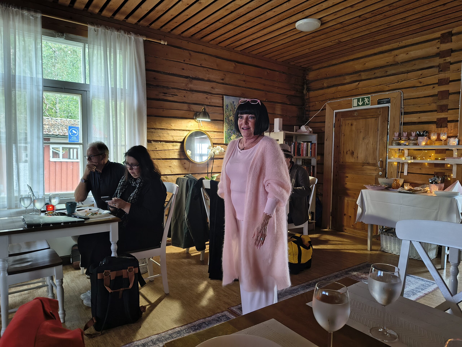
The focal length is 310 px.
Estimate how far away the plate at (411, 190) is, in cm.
397.1
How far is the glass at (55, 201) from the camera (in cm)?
263.0
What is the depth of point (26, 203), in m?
2.449
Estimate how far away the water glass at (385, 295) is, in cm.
83.2
